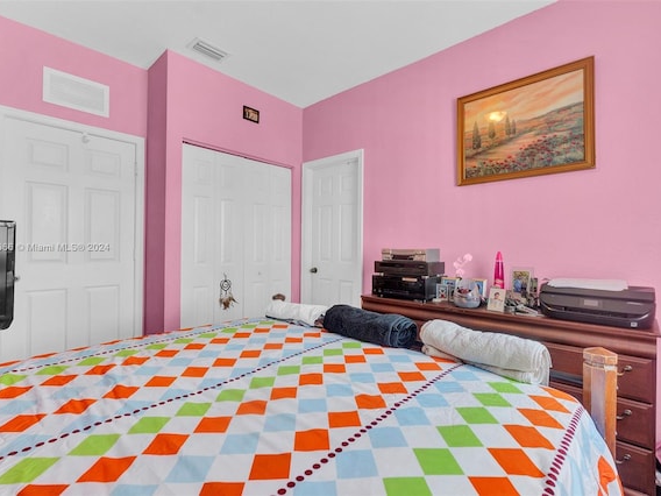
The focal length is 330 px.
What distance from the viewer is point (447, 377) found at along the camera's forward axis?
3.73 ft

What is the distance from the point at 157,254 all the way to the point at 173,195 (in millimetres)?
509

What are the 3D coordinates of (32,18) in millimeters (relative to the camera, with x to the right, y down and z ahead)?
(-2034, -1568, 2288)

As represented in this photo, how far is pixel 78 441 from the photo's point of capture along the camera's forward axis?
77 cm

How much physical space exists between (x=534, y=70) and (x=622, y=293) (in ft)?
4.90

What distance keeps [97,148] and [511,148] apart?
123 inches

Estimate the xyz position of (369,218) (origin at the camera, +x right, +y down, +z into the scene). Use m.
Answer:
(0.36, -0.27, 3.02)

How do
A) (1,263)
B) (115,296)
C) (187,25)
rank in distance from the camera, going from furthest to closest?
(115,296)
(187,25)
(1,263)

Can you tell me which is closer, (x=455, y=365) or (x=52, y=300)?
(x=455, y=365)

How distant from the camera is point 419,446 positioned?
75cm

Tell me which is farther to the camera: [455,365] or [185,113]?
[185,113]

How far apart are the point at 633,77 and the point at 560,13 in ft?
2.01

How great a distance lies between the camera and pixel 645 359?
1.43m

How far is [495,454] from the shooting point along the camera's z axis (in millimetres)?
715

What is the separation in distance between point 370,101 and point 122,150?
2.19 m

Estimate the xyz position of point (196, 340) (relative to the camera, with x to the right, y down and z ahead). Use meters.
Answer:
(-0.63, 0.43, 1.57)

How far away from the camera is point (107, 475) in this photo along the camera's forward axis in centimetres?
66

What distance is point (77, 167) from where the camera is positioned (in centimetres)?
260

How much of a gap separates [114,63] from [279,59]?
1354 millimetres

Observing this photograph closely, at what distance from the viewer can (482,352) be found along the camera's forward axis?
48.2 inches

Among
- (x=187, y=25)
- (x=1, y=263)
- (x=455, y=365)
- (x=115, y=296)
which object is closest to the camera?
(x=455, y=365)

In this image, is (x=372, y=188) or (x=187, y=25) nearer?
(x=187, y=25)

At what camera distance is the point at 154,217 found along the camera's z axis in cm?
282
